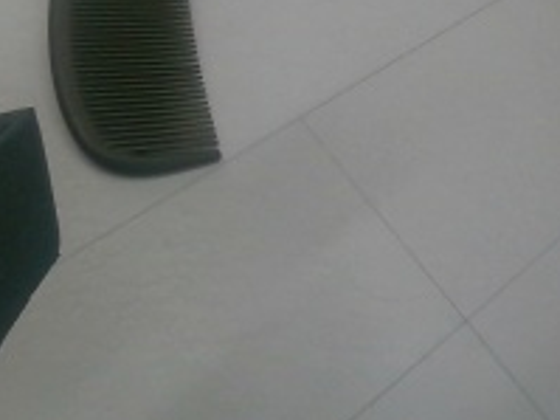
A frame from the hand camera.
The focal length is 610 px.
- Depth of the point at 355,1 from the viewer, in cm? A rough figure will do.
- 25 cm
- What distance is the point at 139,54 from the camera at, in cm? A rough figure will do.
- 23 cm
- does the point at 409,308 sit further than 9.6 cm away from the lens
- Yes
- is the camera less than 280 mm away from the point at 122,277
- Yes
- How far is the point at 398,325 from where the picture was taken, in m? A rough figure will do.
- 0.20 m
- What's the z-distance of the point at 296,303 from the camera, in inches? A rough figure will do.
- 8 in
